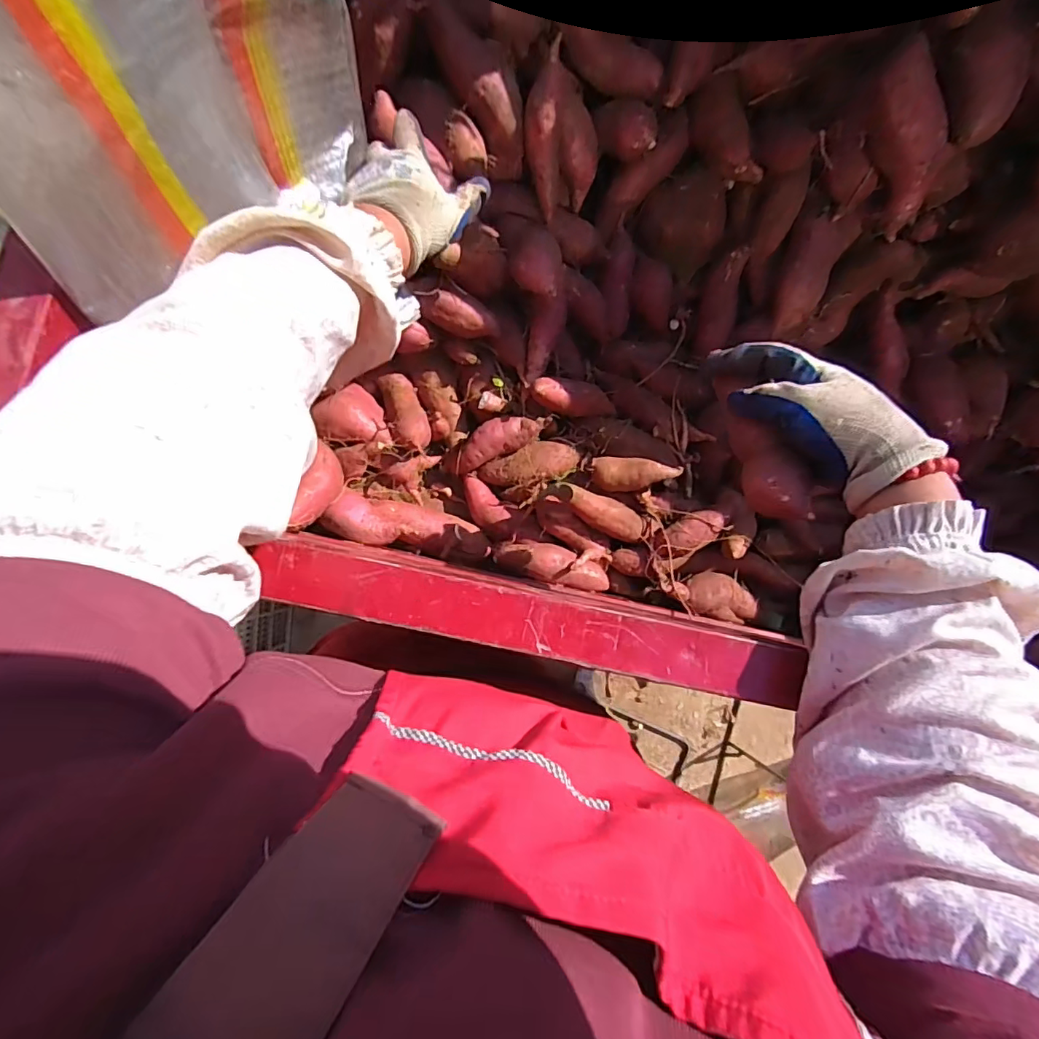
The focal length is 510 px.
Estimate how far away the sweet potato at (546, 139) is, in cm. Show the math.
Edge pixels: (550, 44), (547, 223)
Physical span ~ 18.7 cm
Apparent span = sqrt((550 - 547)**2 + (223 - 44)**2) = 179 px
Depth = focal length * physical span / apparent span = 510 * 18.7 / 179 = 53.3 cm
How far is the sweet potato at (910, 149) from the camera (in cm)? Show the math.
Edge pixels: (923, 33), (889, 240)
Physical span ~ 20.4 cm
Apparent span = sqrt((923 - 889)**2 + (240 - 33)**2) = 210 px
Depth = focal length * physical span / apparent span = 510 * 20.4 / 210 = 49.5 cm
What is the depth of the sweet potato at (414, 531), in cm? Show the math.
Edge pixels: (326, 509), (490, 549)
Physical span ~ 20.0 cm
Apparent span = sqrt((490 - 326)**2 + (549 - 509)**2) = 169 px
Depth = focal length * physical span / apparent span = 510 * 20.0 / 169 = 60.4 cm
